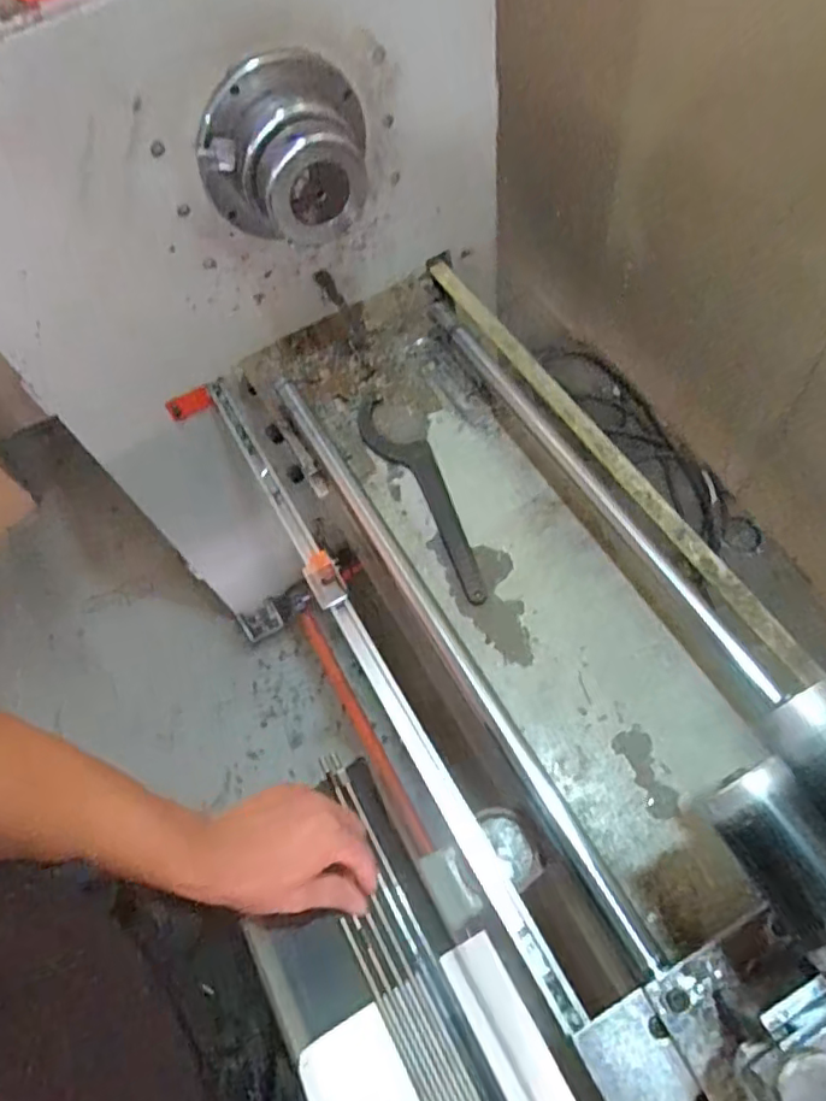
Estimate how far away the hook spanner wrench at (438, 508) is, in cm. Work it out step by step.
Opposite edges: (360, 402), (487, 596)
Actual size across the line of sight ≈ 27.6 cm
Size in pixels = √((487 − 360)² + (596 − 402)²) = 232 px
Focal length ≈ 680 px
Distance from the camera = focal length × actual size / size in pixels = 680 × 27.6 / 232 = 80.9 cm
